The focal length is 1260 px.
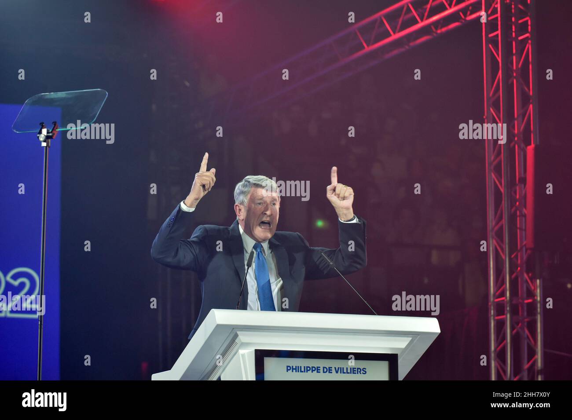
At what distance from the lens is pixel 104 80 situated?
8.03m

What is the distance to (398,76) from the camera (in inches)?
332

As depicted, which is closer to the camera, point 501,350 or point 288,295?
point 288,295

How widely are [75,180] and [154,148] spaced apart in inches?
21.3

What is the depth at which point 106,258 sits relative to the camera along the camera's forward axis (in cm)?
795

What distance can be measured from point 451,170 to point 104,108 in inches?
91.2

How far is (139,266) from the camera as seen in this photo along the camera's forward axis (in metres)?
7.98

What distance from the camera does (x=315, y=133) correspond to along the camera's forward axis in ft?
27.1

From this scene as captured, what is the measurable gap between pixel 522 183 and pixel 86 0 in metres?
3.11

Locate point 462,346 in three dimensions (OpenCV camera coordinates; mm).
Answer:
(1166, 900, 8305)

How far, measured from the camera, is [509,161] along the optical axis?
8375 mm

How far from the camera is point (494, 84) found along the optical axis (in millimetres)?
8453

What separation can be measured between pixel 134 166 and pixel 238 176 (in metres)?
0.66

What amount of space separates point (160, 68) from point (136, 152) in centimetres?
59

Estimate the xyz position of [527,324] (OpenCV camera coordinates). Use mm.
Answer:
(1608, 761, 8367)

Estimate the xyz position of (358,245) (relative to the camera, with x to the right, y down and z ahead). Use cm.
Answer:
(41, 20, 715)

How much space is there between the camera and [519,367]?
8.30 metres

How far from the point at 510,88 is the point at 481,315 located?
1562mm

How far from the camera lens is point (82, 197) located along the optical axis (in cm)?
798
